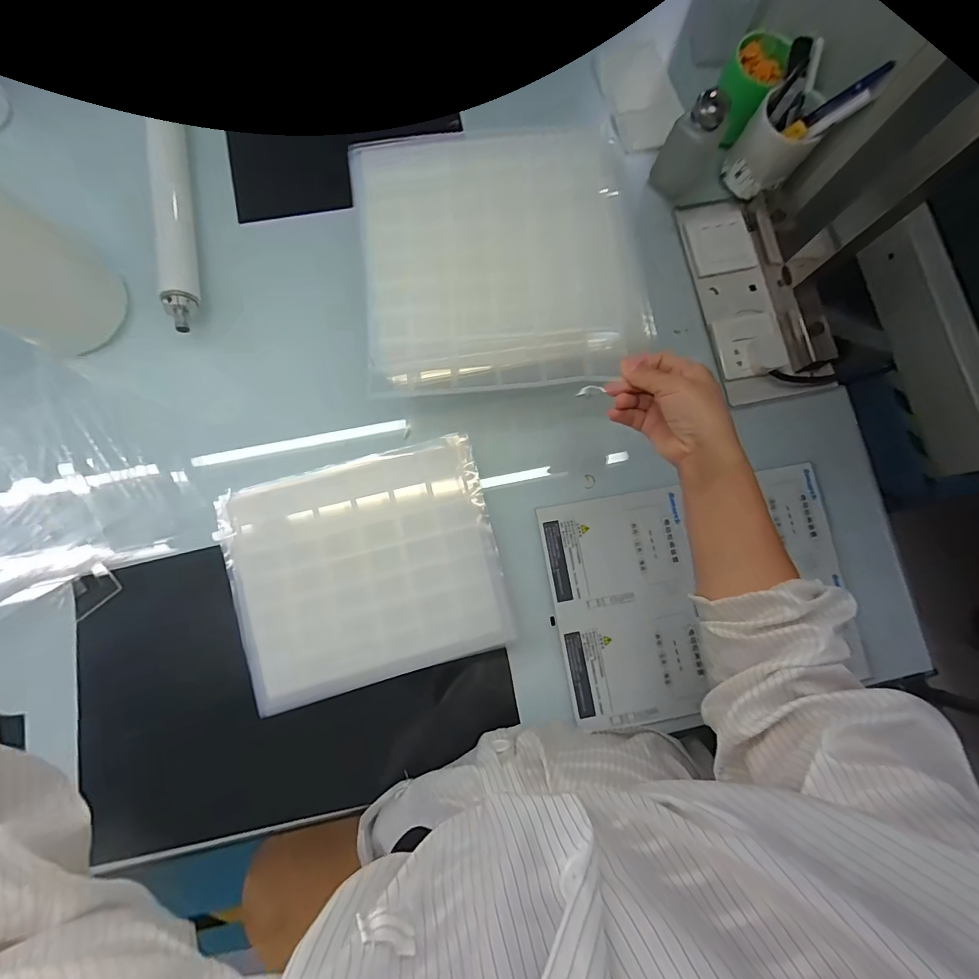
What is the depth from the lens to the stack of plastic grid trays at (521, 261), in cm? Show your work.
Edges: (363, 265), (641, 267)
Actual size across the line of sight: about 29.1 cm
Apparent size = sqrt((641 - 363)^2 + (267 - 265)^2) = 278 px
Focal length: about 420 px
Depth = focal length * actual size / apparent size = 420 * 29.1 / 278 = 44.0 cm
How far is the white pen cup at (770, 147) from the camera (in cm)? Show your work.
Edges: (771, 93), (739, 200)
Actual size across the line of sight: about 14.9 cm
Apparent size = sqrt((771 - 739)^2 + (200 - 93)^2) = 112 px
Depth = focal length * actual size / apparent size = 420 * 14.9 / 112 = 55.9 cm
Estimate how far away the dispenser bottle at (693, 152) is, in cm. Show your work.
Edges: (723, 92), (662, 196)
Actual size across the line of sight: about 15.9 cm
Apparent size = sqrt((723 - 662)^2 + (196 - 92)^2) = 121 px
Depth = focal length * actual size / apparent size = 420 * 15.9 / 121 = 55.2 cm
